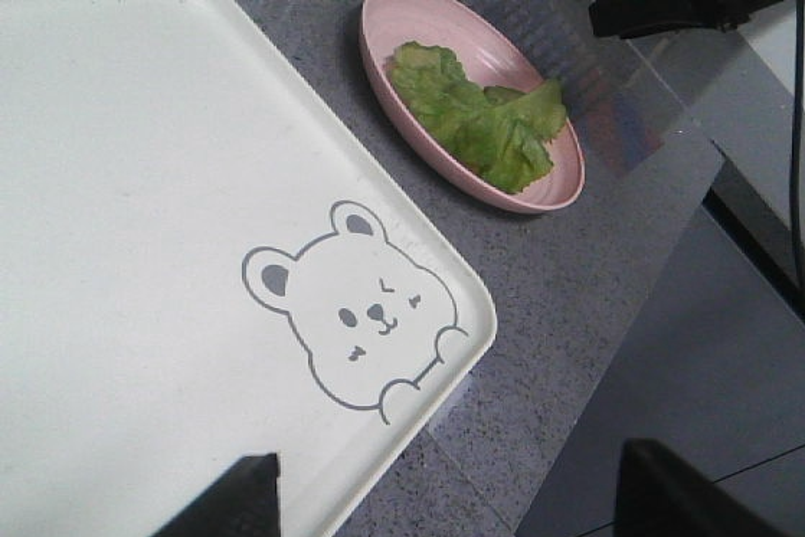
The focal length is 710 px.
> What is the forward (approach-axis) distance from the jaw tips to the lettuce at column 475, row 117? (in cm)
approximately 39 centimetres
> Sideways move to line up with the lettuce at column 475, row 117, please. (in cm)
right: 3 centimetres
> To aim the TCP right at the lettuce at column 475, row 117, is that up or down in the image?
up
